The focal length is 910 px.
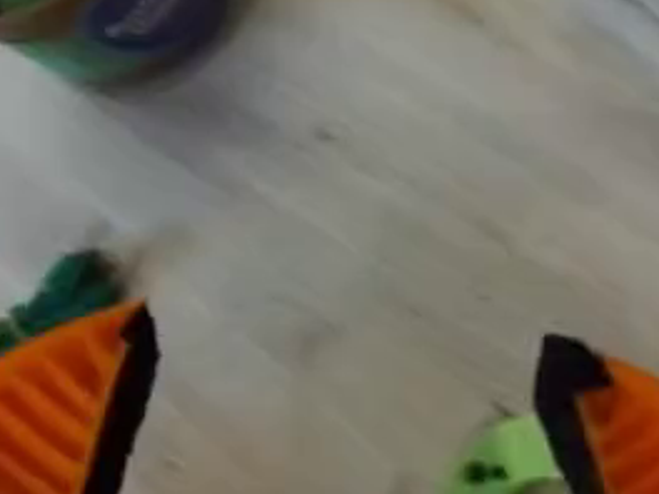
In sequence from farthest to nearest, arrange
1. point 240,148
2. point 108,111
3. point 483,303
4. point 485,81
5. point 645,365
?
point 108,111, point 240,148, point 485,81, point 483,303, point 645,365

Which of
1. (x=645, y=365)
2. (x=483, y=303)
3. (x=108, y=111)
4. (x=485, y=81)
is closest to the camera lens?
(x=645, y=365)

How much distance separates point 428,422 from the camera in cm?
39.2

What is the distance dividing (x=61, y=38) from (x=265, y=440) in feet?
0.697

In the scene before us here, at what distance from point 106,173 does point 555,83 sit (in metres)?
0.242

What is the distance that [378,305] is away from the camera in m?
0.418

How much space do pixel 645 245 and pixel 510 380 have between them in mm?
79

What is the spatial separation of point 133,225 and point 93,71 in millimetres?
82

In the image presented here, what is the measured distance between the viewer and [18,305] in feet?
1.538

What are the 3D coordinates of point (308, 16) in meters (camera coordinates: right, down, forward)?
(-0.011, -0.120, 0.482)

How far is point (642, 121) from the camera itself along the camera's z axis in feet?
1.299

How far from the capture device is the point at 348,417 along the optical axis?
407mm

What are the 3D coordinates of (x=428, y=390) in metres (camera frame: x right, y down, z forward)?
(0.043, 0.063, 0.397)

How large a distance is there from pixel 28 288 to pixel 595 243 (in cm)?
29.8

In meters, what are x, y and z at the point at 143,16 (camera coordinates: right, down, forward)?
(-0.091, -0.113, 0.453)

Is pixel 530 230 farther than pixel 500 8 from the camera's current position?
No

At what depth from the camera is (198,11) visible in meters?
0.483

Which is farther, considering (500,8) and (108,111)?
(108,111)

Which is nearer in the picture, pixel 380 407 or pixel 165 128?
pixel 380 407

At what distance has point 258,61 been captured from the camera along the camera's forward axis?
0.486 meters

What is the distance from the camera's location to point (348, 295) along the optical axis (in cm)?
42.5

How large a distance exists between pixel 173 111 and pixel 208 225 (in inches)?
2.89

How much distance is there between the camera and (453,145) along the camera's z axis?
16.82 inches
